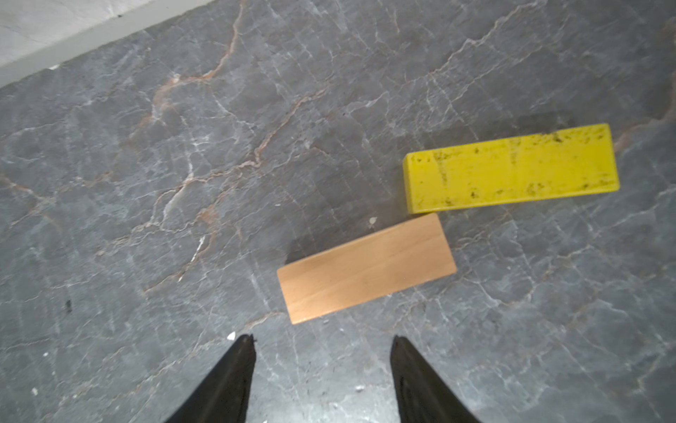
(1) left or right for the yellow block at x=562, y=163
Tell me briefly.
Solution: From what I can see, right.
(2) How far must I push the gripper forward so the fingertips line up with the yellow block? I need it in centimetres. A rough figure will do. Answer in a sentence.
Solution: The yellow block is 5 centimeters ahead.
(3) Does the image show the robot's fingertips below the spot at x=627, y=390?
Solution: No.
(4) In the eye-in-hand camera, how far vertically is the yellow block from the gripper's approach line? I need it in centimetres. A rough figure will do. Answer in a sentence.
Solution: It's 6 centimeters up.
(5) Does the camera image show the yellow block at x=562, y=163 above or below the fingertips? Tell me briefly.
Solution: The yellow block at x=562, y=163 appears above the fingertips in the camera image.
